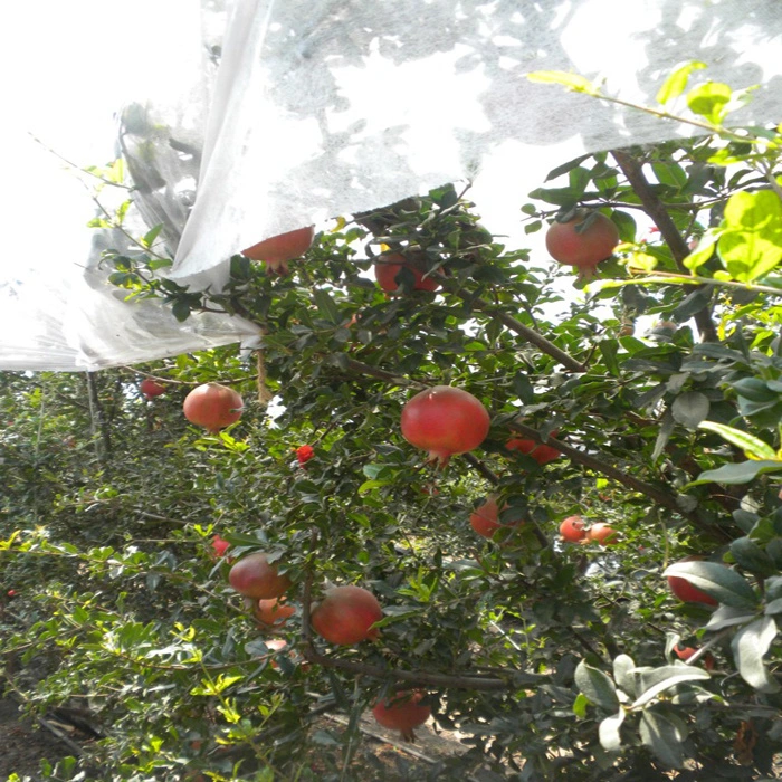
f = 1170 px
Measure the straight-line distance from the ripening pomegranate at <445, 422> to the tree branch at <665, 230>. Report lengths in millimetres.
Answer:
Straight line: 269 mm.
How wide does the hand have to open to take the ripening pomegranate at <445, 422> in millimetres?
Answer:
Close to 86 mm.
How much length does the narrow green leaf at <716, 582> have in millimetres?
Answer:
I'd put the narrow green leaf at <716, 582> at 61 mm.
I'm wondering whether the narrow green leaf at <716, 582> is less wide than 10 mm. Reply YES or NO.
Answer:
NO
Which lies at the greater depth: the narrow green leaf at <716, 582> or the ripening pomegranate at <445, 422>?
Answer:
The ripening pomegranate, by depth.
